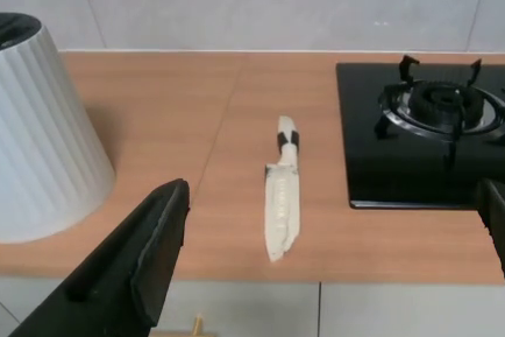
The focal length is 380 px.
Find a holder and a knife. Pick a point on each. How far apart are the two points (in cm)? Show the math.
Holder: pixel (12, 128), depth ≈ 35.4 cm
Knife: pixel (284, 190), depth ≈ 46.7 cm
Difference in the image plane ≈ 25.8 cm
Depth difference = 46.7 - 35.4 = 11.3 cm
Distance = √(difference in the image plane² + depth difference²) = √(25.8² + 11.3²) = 28.2 cm
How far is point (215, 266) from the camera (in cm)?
39.8
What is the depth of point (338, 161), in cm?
53.7
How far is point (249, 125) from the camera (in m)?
0.609
